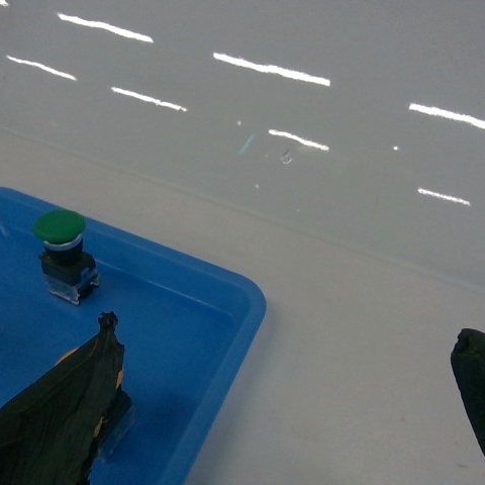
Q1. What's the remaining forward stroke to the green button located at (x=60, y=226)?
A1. Approximately 19.8 cm.

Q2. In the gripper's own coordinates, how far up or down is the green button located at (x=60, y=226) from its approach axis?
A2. Shift 6.7 cm down.

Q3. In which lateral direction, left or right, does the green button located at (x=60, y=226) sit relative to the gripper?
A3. Pretty sure it's left.

